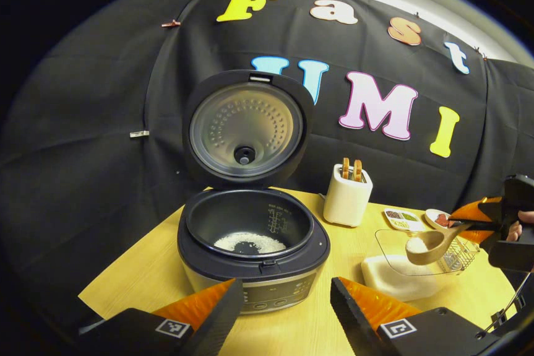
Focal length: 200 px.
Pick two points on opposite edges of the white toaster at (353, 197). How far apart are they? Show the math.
Actual size ≈ 13.0 cm
Opposite edges: (327, 191), (368, 201)
Apparent size = √((368 − 327)² + (201 − 191)²) = 42 px
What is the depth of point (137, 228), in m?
0.76
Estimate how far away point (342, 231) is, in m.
0.58
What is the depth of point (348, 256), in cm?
46.6
